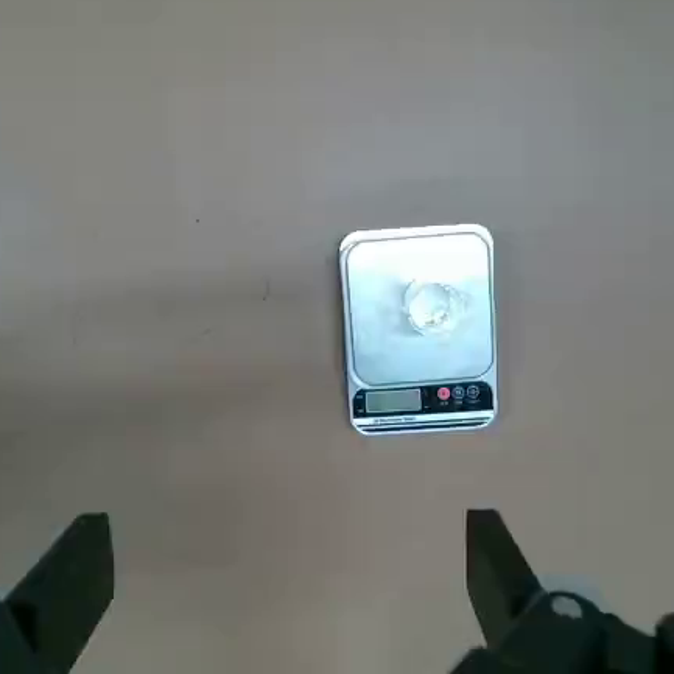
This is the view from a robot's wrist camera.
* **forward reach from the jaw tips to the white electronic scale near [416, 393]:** 16.8 in.
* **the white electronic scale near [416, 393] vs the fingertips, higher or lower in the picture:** Higher.
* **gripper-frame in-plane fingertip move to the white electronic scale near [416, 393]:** 3.7 in right, 3.3 in down.
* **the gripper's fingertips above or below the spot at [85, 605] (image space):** Above.
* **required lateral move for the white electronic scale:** Right.
